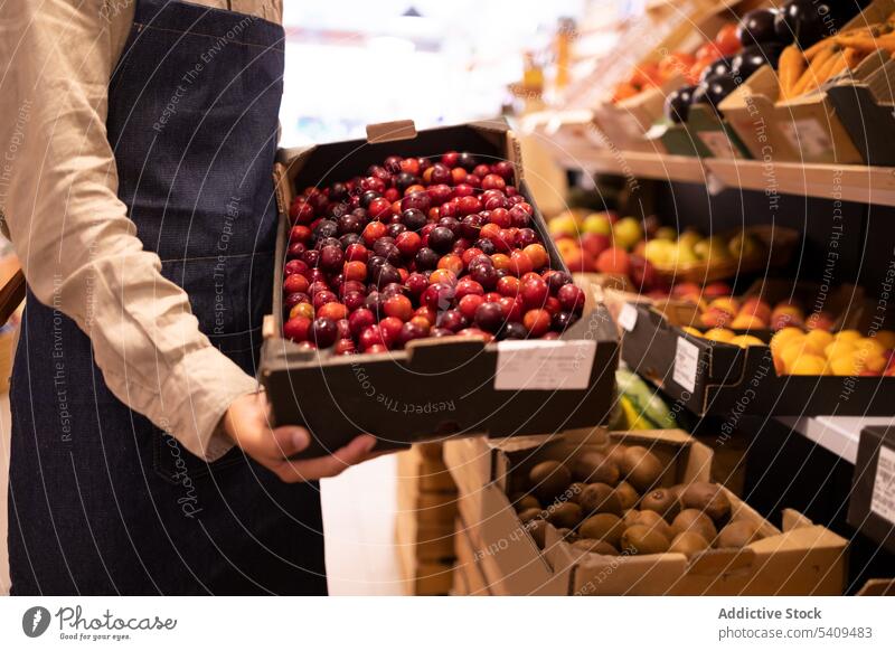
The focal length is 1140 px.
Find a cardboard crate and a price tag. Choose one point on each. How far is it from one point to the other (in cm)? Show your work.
Cardboard crate: pixel (434, 362), depth ≈ 102.6 cm
Price tag: pixel (544, 365), depth ≈ 104.9 cm
Offset across the image ≈ 10.0 cm
Depth offset = 104.9 − 102.6 = 2.3 cm
Total distance = √(offset across the image² + depth offset²) = √(10.0² + 2.3²) = 10.3 cm
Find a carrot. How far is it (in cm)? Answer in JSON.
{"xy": [790, 68], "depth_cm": 165.6}
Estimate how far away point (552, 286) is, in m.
1.133
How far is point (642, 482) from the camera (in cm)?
151.6
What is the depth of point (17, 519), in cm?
131.5
